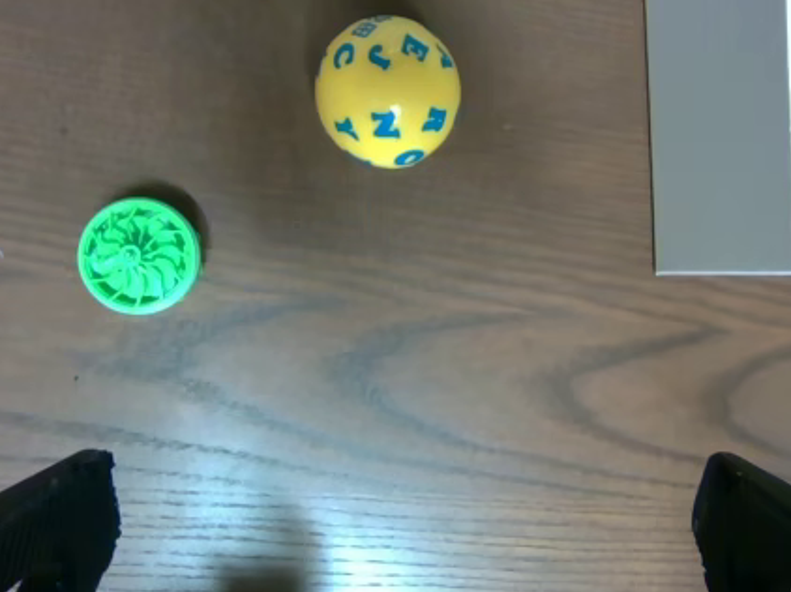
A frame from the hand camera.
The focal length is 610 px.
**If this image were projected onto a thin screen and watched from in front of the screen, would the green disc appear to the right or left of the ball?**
left

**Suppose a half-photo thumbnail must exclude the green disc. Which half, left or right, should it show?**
right

